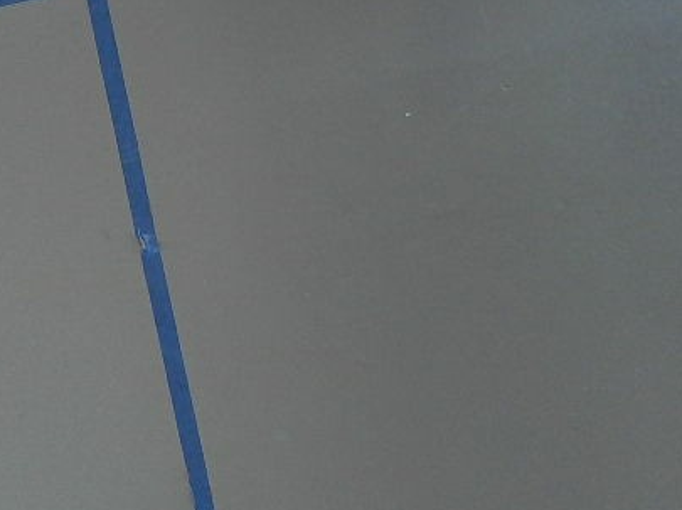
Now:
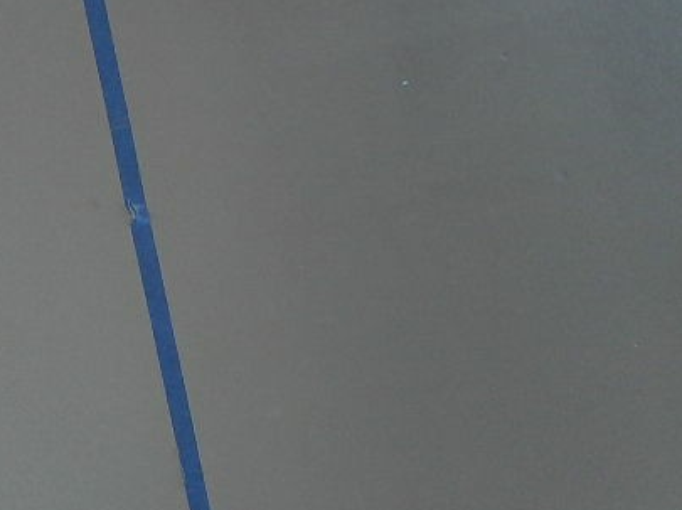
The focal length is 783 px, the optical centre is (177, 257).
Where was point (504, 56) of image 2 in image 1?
[505, 88]
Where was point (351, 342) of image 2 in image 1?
[355, 368]
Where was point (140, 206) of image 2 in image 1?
[150, 236]
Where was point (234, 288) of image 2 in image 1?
[242, 315]
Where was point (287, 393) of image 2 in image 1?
[293, 417]
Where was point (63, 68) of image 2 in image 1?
[75, 103]
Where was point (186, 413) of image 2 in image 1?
[195, 436]
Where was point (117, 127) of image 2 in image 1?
[127, 160]
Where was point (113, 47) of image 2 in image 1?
[123, 83]
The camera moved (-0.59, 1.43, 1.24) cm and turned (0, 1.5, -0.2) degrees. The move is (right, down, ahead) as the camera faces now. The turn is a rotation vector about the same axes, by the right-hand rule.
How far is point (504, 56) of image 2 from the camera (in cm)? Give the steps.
Same point in image 1: (505, 88)
Lens distortion: small
Without the rotation = (505, 88) rotated by (0, -1.5, 0.2) degrees = (482, 91)
Shift in y = 91 - 56 = 35 px
Pixels from centre = 91 - 257 = -166 px
Depth = (focal length * move down - pixels from centre * move ahead) / shift = (783 * 1.43 - (-166) * 1.24) / 35 = (1119.69 - (-205.84)) / 35 = 1325.53 / 35 = 37.9 cm
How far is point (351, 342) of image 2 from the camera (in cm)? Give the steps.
Same point in image 1: (355, 368)
Lens distortion: small
Without the rotation = (355, 368) rotated by (0, -1.5, 0.2) degrees = (333, 368)
Shift in y = 368 - 342 = 26 px
Pixels from centre = 368 - 257 = 111 px
Depth = (focal length * move down - pixels from centre * move ahead) / shift = (783 * 1.43 - 111 * 1.24) / 26 = (1119.69 - 137.64) / 26 = 982.05 / 26 = 37.8 cm
